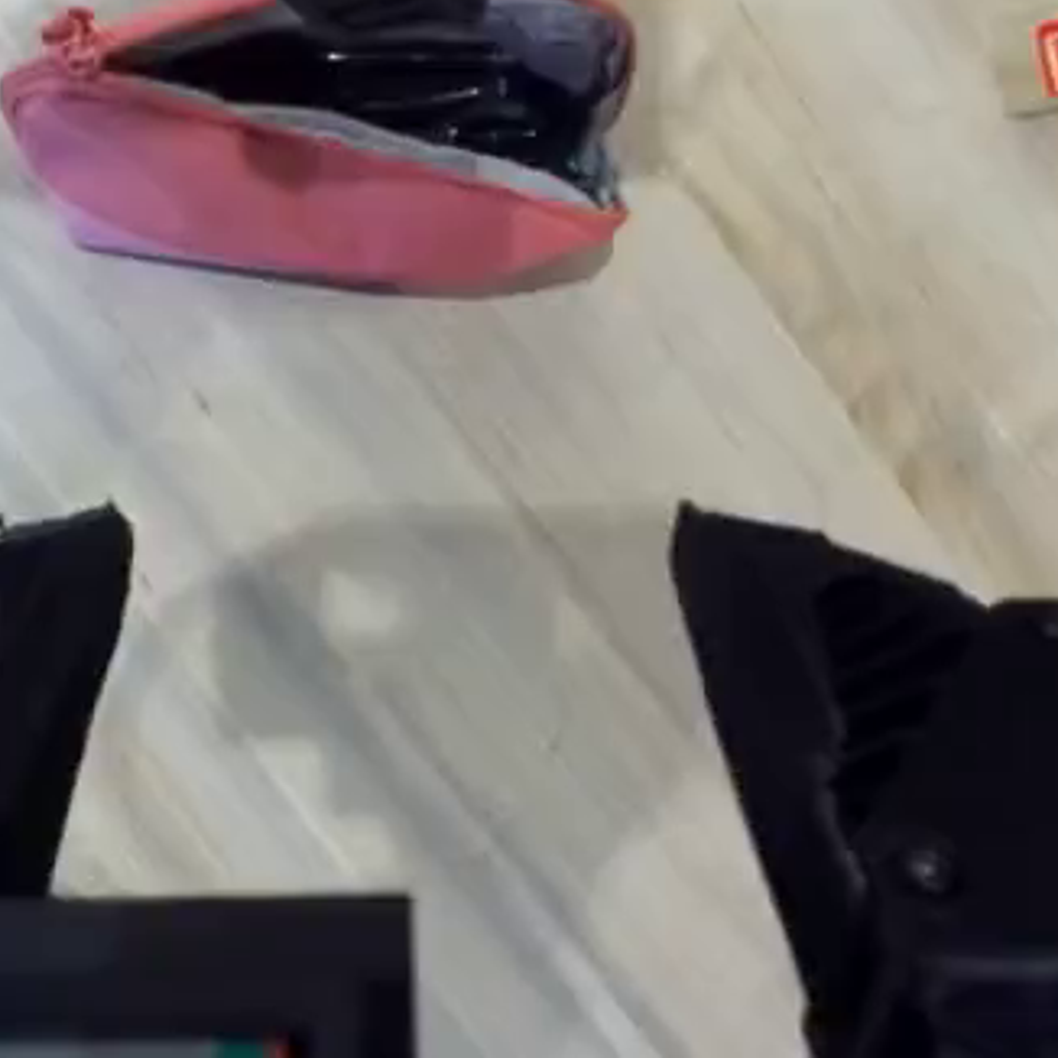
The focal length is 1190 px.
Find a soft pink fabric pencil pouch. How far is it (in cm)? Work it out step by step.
Pixel: (384, 163)
Opposite edges: (13, 132), (600, 145)
Span in pixels = sqrt((600 - 13)**2 + (145 - 132)**2) = 587 px
Actual span ~ 21.7 cm
Distance = focal length * actual span / span in pixels = 1190 * 21.7 / 587 = 44.0 cm
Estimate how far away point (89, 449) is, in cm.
48.2
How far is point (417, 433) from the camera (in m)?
0.49
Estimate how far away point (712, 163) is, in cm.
49.1
